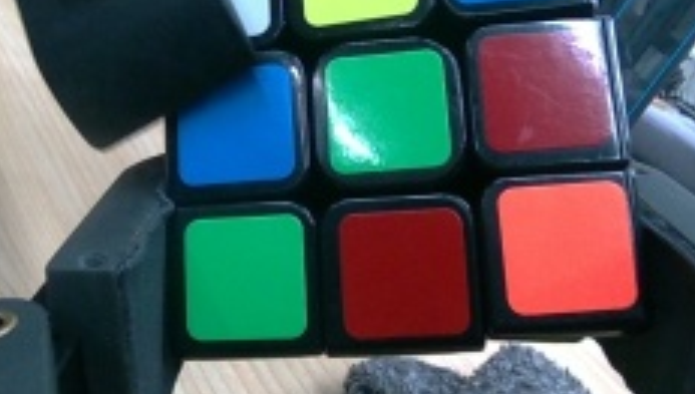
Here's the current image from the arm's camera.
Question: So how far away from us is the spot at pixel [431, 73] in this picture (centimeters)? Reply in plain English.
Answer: The spot at pixel [431, 73] is at a depth of 7.7 cm.

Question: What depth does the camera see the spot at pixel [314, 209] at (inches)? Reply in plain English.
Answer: The distance from the camera to the spot at pixel [314, 209] is 3.2 in.

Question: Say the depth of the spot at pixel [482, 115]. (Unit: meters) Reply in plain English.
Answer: Relative to the camera, the spot at pixel [482, 115] sits at a depth of 0.077 m.

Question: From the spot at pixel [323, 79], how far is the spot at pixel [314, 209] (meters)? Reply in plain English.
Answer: As the crow flies, the spot at pixel [323, 79] to the spot at pixel [314, 209] is 0.016 m.

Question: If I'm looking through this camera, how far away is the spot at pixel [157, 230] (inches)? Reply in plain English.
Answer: The distance between the lens and the spot at pixel [157, 230] is 3.0 in.

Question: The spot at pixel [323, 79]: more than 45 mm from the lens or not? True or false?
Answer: true

